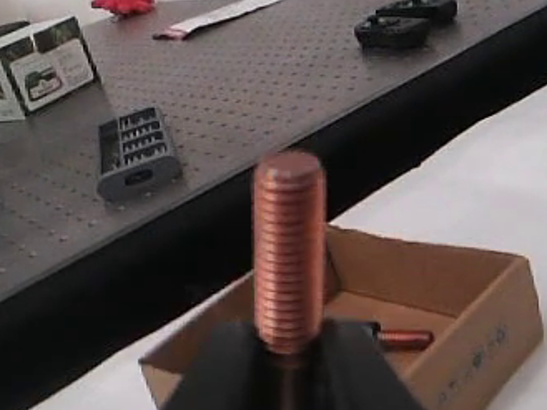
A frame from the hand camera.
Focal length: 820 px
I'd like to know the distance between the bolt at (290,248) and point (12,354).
about 509 millimeters
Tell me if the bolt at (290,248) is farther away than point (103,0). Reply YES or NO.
NO
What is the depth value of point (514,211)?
about 569 millimeters
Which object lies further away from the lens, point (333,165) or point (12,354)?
point (333,165)
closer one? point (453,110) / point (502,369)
point (502,369)
